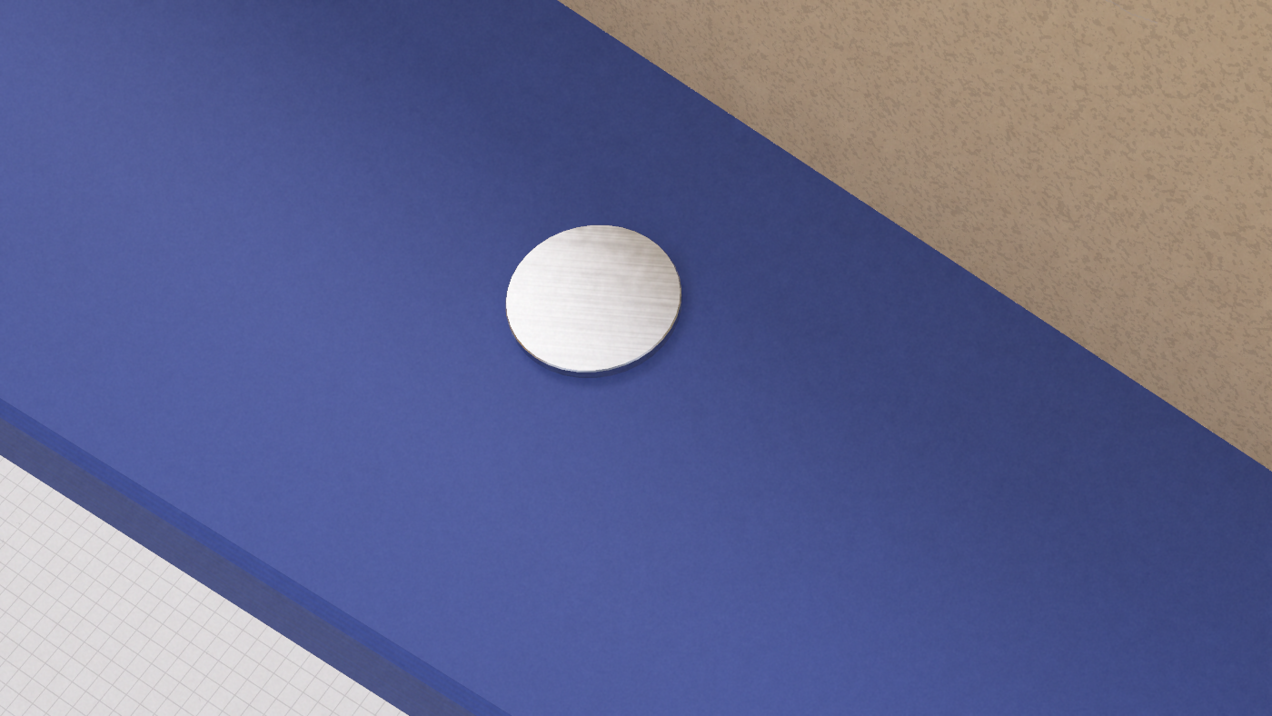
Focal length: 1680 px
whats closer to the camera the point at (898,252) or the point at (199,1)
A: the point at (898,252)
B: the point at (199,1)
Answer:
A
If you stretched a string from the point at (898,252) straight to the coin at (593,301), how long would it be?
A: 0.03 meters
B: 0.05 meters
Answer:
B
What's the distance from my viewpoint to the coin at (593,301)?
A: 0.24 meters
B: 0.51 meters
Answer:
A
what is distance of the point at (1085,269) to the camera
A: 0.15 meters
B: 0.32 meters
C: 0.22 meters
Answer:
C
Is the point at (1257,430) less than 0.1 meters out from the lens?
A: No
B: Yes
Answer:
A
